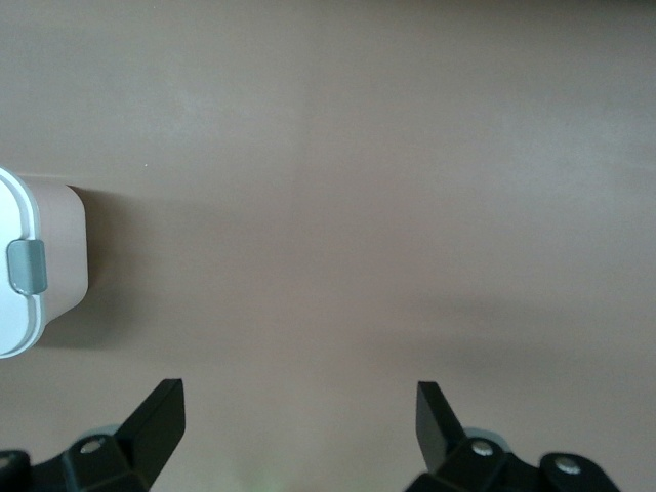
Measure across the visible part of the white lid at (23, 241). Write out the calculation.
Real span: about 20.5 cm
Endpoints: (23, 182), (23, 351)
Apparent span = 351 - 182 = 169 px
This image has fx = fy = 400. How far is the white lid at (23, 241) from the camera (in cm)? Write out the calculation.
Depth = focal length * real span / apparent span = 400 * 20.5 / 169 = 48.5 cm
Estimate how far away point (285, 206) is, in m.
0.594
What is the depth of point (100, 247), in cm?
61.1
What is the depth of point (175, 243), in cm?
60.7
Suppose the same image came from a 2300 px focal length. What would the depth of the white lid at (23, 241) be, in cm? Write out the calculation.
Depth = focal length * real span / apparent span = 2300 * 20.5 / 169 = 279.0 cm
